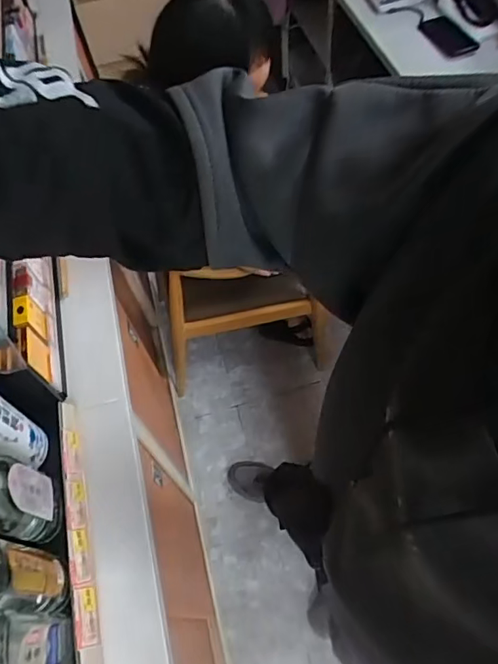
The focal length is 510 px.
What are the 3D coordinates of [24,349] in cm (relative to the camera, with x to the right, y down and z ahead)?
(-33.5, 2.6, 75.4)

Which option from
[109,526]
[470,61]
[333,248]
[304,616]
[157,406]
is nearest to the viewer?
[333,248]

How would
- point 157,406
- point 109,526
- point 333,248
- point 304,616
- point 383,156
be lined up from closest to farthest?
point 383,156, point 333,248, point 109,526, point 304,616, point 157,406

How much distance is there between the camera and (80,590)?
66.7cm

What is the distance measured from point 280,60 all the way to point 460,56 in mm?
1238

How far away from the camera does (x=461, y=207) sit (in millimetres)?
276

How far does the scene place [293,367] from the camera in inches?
68.77

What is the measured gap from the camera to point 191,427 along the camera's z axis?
1648mm

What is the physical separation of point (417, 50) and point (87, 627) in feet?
4.500

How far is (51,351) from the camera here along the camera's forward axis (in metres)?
0.833

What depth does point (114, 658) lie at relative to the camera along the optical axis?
65.8 centimetres

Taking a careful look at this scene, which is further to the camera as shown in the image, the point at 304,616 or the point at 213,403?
the point at 213,403

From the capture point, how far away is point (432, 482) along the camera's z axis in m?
0.261

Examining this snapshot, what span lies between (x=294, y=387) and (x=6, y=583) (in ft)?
4.067

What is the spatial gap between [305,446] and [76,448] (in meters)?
0.922

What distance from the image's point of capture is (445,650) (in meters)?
0.267

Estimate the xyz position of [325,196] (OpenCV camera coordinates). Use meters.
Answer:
(0.044, -0.077, 0.286)

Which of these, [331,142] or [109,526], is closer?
[331,142]

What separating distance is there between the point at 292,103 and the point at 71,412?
2.172 feet

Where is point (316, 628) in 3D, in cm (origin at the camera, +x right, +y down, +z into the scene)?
(18.2, 79.4, 135.4)

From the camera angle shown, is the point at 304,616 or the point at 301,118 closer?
the point at 301,118

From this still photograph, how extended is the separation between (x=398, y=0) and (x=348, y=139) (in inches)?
52.86

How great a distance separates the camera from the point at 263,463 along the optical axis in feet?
5.100
